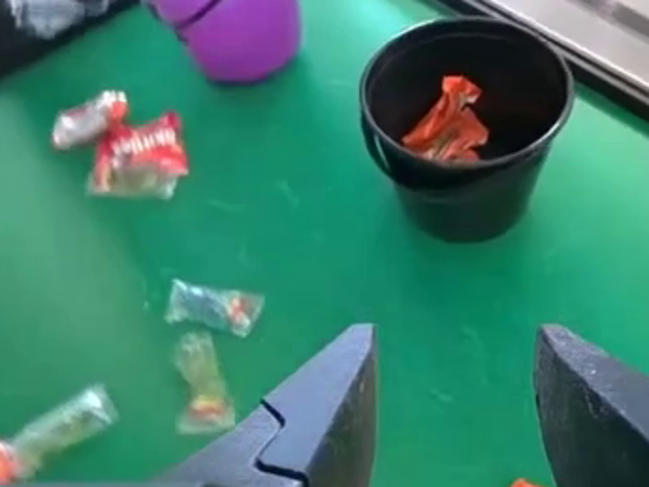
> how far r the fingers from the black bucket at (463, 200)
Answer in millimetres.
It's 314 millimetres.
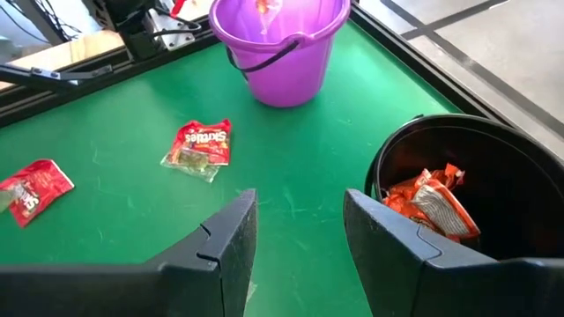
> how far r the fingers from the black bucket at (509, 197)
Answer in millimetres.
It's 249 millimetres.
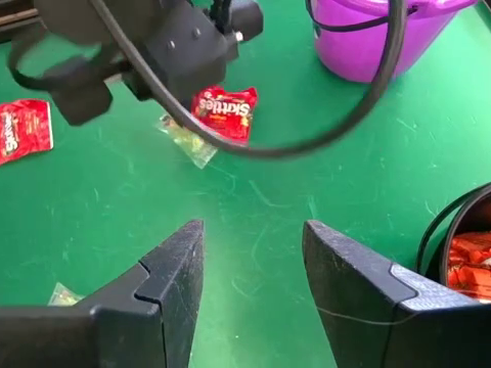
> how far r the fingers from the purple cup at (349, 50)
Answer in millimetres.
It's 267 millimetres.
